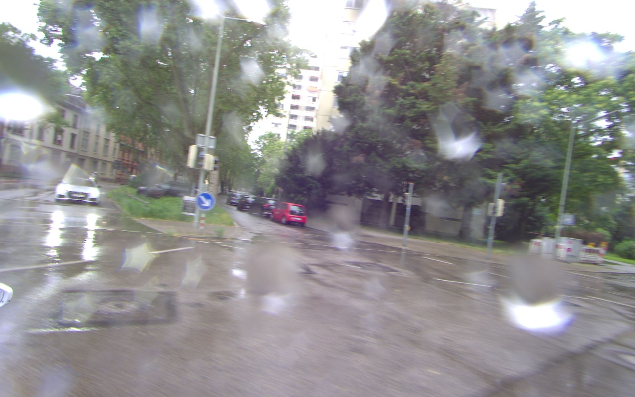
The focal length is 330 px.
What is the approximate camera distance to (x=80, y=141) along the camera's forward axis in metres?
56.9

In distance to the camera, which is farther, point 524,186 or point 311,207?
point 311,207

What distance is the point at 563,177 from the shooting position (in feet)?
71.1

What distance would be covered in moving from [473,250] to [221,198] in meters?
15.9

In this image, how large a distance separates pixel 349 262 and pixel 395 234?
49.5 feet

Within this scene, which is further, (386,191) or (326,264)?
(386,191)

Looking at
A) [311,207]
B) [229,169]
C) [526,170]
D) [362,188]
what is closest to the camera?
[229,169]

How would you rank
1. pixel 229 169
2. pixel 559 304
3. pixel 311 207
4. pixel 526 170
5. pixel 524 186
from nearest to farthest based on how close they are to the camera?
pixel 559 304, pixel 229 169, pixel 526 170, pixel 524 186, pixel 311 207

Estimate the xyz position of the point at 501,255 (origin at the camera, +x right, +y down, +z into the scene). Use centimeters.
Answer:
(1067, 274, 1912)

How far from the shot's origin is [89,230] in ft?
31.5

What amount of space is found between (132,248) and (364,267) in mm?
7193

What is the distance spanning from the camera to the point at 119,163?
203ft

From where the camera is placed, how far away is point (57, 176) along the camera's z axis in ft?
170

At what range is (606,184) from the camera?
20814mm

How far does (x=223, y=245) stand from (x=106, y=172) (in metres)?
69.8

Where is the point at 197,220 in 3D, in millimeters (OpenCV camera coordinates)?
(-4916, 492, 13186)

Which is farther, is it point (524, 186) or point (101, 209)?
point (524, 186)

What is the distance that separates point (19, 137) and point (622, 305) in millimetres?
59705

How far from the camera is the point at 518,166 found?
21603 mm

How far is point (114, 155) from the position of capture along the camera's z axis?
70.1 meters

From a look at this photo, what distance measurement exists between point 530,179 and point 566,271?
698 centimetres

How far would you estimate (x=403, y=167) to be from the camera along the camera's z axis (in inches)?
874

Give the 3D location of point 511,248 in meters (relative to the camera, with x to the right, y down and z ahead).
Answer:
(14.37, 2.98, 24.42)
